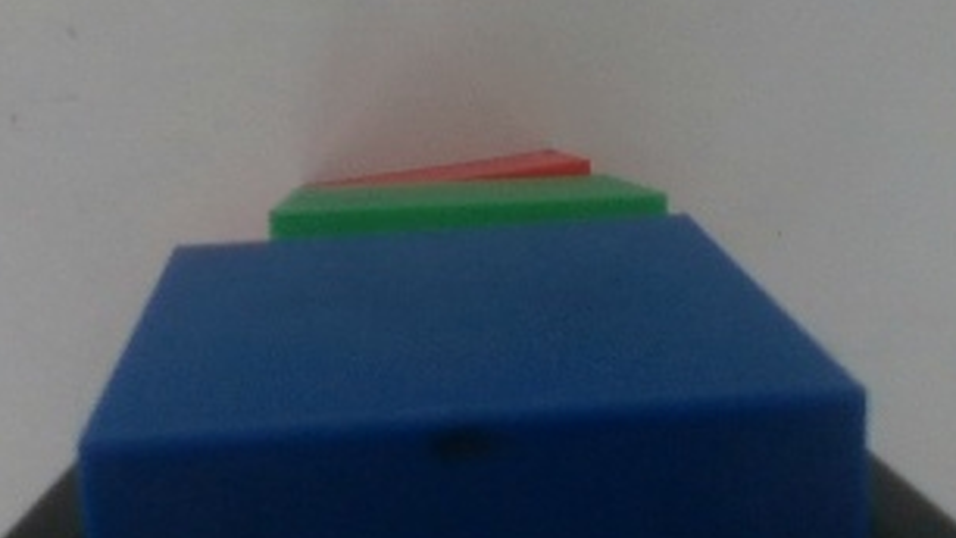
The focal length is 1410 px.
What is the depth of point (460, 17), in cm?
26.7
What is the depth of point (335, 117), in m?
0.266
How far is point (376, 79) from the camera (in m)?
0.266
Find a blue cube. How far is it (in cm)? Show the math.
Location: (479, 502)
Edges: (82, 486), (863, 486)
Apparent span = 863 - 82 = 781 px
Real span ≈ 5.6 cm
Distance from the camera = focal length * real span / apparent span = 1410 * 5.6 / 781 = 10.1 cm
